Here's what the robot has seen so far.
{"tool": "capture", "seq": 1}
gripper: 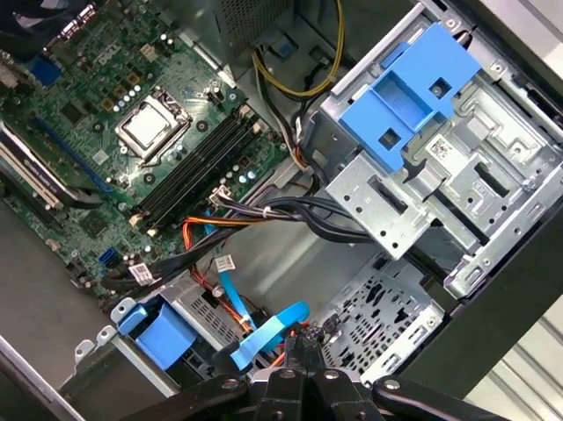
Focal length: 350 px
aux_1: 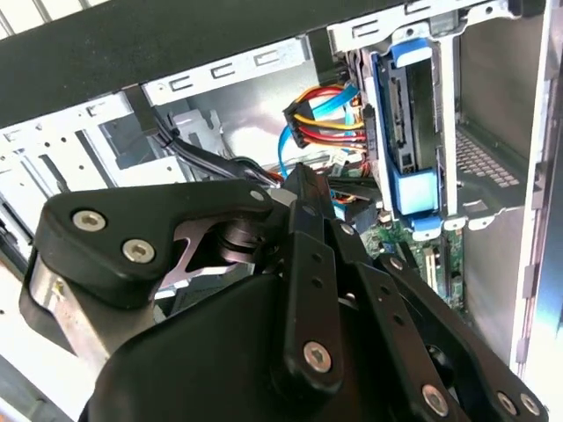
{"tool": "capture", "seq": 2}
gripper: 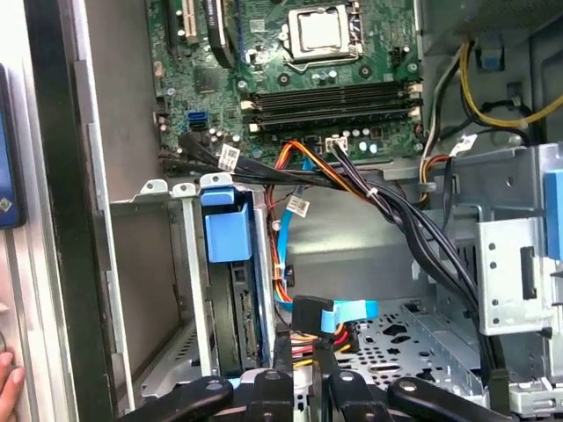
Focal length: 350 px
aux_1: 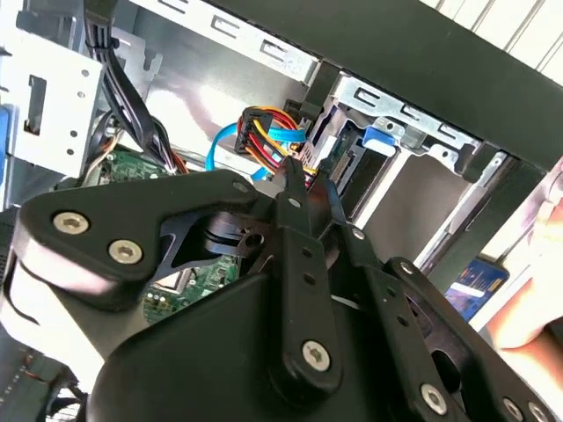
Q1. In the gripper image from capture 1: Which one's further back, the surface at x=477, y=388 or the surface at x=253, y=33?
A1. the surface at x=477, y=388

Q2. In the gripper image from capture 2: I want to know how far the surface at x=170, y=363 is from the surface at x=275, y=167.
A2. approx. 16.3 cm

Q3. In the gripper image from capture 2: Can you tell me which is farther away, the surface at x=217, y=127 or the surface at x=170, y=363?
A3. the surface at x=217, y=127

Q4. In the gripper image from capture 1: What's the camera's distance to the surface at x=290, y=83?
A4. approx. 36.5 cm

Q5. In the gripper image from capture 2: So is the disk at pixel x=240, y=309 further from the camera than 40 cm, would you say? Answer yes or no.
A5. no

